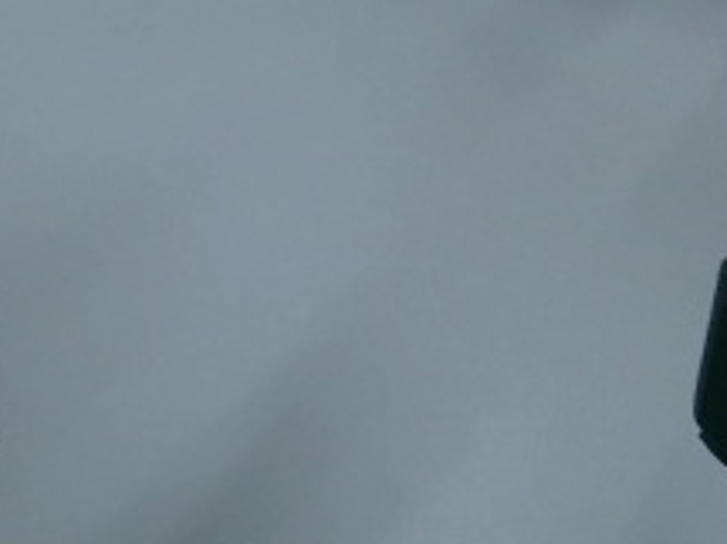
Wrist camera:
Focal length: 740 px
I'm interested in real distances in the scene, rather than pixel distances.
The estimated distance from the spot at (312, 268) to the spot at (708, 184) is 0.140 metres.
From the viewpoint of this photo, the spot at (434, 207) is 0.232 metres away.
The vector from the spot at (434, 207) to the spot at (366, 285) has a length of 0.039 metres.
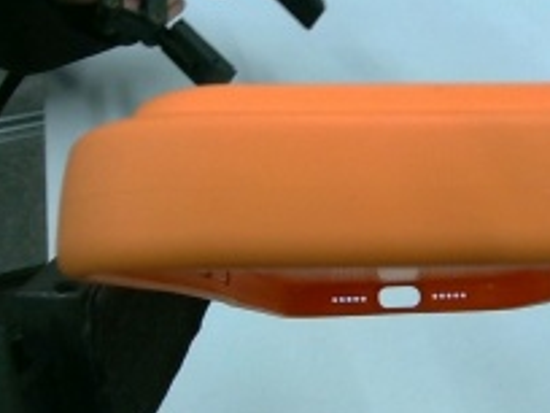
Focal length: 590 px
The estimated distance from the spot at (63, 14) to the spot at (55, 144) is 0.090 metres.
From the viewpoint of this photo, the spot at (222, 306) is 0.331 metres away.
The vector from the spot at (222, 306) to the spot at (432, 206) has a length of 0.288 metres.
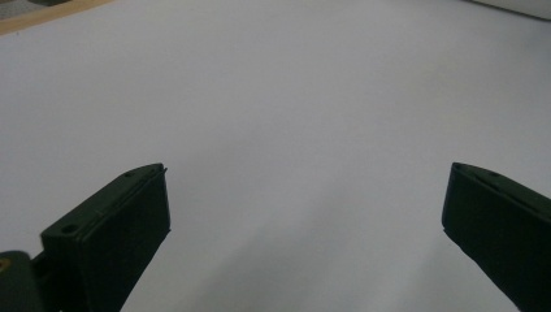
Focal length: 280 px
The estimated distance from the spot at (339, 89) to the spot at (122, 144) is 0.164 metres.
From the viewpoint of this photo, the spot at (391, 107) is 0.212 metres away.
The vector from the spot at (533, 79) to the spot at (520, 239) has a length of 0.249 metres.
